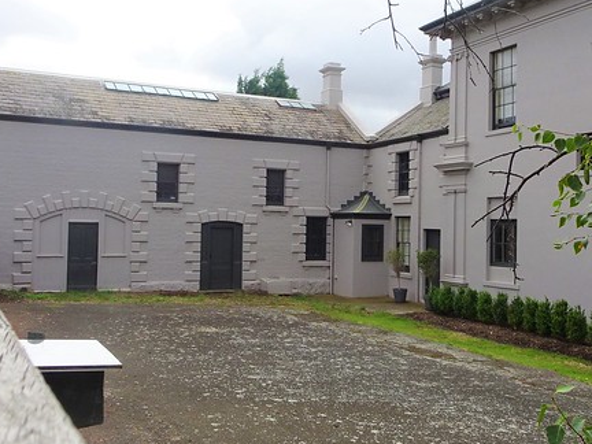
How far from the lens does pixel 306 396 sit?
8819mm

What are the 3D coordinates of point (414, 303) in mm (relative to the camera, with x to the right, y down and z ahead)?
(4024, 2760, 21224)

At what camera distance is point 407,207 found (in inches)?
871

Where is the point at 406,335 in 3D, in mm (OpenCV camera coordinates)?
(2680, 2739, 15206)

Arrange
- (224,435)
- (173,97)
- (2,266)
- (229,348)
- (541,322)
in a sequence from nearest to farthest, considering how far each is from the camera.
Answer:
1. (224,435)
2. (229,348)
3. (541,322)
4. (2,266)
5. (173,97)

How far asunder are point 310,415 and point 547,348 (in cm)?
790

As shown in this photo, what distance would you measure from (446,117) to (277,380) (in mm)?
14066

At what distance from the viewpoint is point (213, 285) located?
22870mm

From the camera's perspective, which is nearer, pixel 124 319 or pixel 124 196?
pixel 124 319

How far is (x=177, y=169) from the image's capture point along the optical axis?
22.5 meters

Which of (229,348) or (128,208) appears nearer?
(229,348)

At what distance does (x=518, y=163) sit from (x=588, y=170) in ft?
45.9

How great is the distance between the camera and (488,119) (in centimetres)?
1720

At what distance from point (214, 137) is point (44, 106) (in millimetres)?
5785

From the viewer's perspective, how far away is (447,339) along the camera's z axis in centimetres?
1478

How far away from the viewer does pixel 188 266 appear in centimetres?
2248

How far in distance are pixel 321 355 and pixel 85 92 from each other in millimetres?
15009

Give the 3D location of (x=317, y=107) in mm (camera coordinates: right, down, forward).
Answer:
(924, -4961, 26969)

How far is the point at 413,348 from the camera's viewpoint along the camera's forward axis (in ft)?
43.6

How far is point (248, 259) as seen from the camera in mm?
23294

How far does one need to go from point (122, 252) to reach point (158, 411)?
14267mm

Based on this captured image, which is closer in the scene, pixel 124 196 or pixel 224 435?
pixel 224 435

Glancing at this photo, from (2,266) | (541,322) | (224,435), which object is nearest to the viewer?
(224,435)
